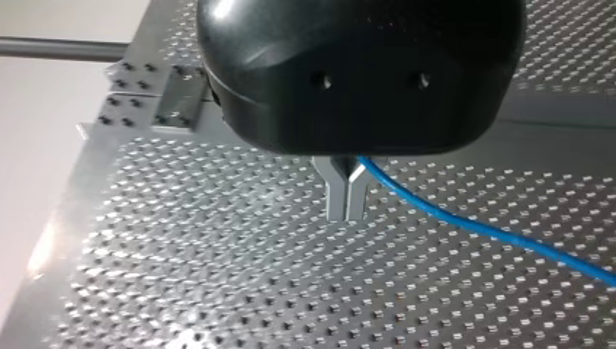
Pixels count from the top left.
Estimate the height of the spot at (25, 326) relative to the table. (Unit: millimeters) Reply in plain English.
Its height is 0 millimetres.
